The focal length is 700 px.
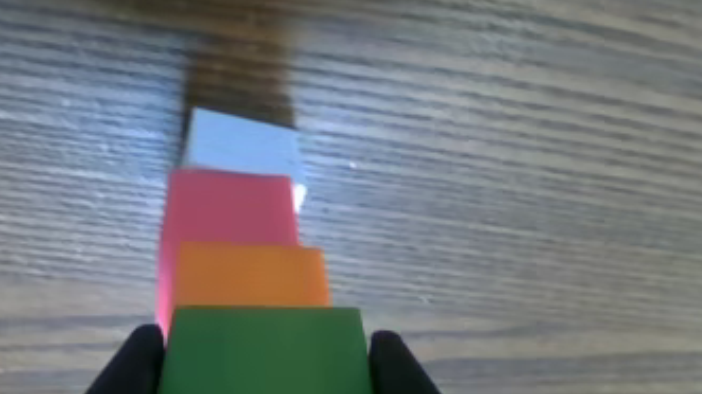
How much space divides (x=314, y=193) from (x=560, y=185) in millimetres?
64

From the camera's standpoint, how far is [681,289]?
215 millimetres

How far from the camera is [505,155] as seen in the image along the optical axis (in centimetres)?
18.2

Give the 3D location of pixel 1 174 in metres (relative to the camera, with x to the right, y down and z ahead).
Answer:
(-0.087, -0.005, 0.163)

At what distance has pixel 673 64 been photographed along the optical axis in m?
0.175

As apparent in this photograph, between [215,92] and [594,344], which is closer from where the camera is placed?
[215,92]

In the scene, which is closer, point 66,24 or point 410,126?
point 66,24

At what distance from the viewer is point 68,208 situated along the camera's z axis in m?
0.171

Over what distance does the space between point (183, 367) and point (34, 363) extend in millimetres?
141

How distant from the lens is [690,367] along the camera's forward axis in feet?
0.768

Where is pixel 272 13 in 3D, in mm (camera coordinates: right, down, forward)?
(-18, -41, 153)

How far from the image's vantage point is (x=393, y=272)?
0.645ft

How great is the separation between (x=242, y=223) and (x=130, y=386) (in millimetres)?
62

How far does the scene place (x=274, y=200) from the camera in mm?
139

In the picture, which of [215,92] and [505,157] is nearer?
[215,92]

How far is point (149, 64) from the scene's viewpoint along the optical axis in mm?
154

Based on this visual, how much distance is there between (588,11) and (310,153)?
2.83 inches
